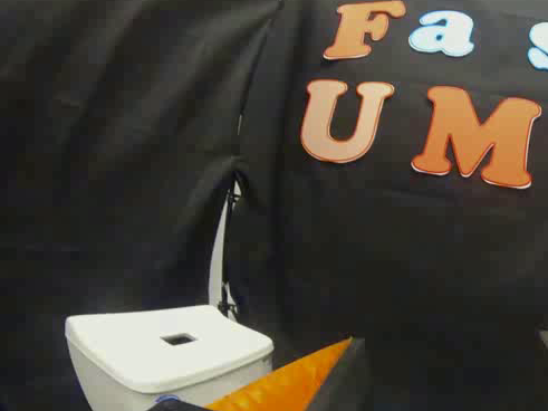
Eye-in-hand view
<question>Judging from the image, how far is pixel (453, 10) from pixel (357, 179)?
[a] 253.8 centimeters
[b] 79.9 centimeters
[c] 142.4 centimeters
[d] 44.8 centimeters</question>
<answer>b</answer>
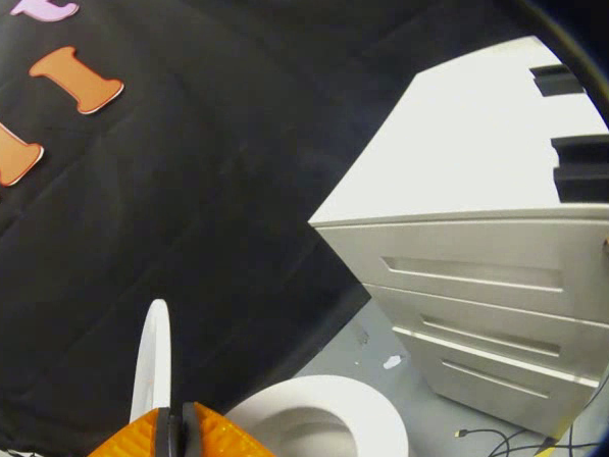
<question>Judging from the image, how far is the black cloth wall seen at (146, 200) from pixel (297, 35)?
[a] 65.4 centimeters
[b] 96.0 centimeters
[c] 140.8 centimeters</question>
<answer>b</answer>
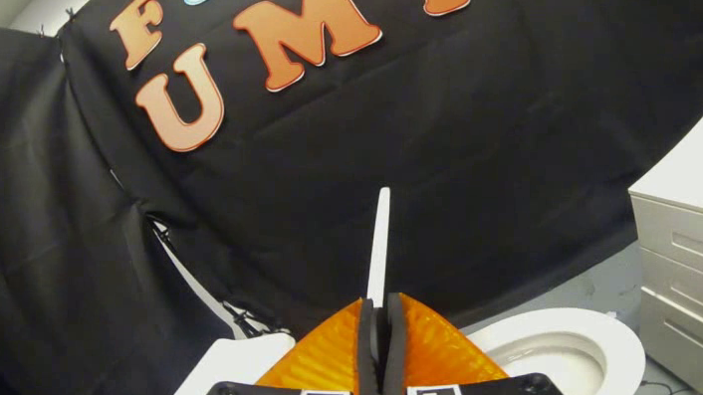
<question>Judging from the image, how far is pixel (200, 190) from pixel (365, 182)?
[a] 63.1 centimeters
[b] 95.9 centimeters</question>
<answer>a</answer>
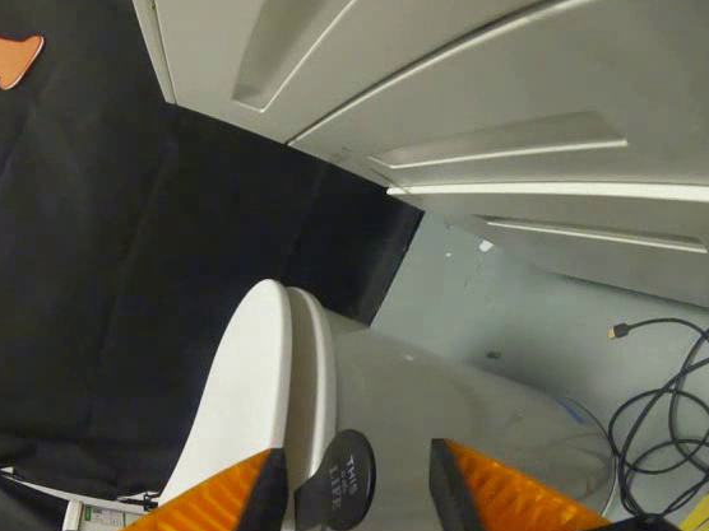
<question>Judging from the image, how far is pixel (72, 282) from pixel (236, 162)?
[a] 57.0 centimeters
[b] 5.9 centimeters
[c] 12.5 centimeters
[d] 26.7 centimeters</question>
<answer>a</answer>
